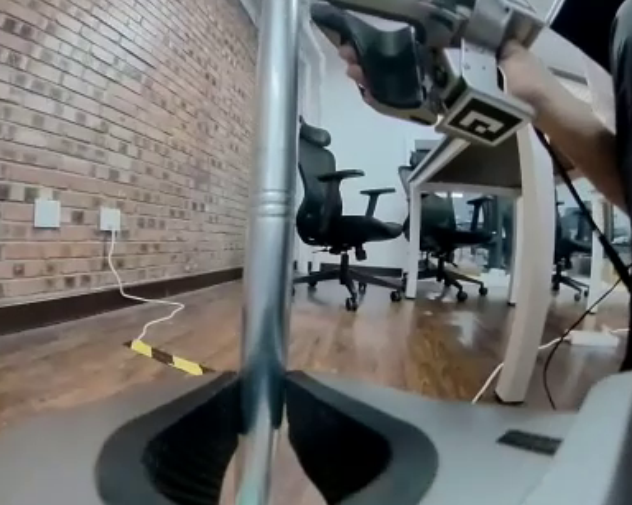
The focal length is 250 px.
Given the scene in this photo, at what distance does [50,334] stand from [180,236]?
2.555 ft

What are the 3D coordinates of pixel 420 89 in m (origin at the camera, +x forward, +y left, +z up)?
(0.166, -0.083, 0.118)

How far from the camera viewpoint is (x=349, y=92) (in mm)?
2369

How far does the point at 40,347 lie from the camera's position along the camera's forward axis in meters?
0.369

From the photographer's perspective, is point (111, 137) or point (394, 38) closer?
point (394, 38)

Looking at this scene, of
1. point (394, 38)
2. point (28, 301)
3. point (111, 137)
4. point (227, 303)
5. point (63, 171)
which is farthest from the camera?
point (227, 303)

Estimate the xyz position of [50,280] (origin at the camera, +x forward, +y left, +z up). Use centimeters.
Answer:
(49.8, 82.7, -9.6)

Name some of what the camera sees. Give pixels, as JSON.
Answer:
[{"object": "pole", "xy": [275, 132]}]

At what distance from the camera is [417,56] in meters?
0.154

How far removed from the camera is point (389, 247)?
250.3 centimetres

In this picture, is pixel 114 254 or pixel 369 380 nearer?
pixel 369 380

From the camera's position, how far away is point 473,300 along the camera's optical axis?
4.943 ft

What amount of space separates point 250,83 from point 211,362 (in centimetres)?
210.0

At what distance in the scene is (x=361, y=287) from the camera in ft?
5.508

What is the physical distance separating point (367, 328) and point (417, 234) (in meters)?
0.748

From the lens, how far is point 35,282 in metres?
0.447

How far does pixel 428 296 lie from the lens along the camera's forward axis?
157.1 cm

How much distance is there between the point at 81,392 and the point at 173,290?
2.795 feet
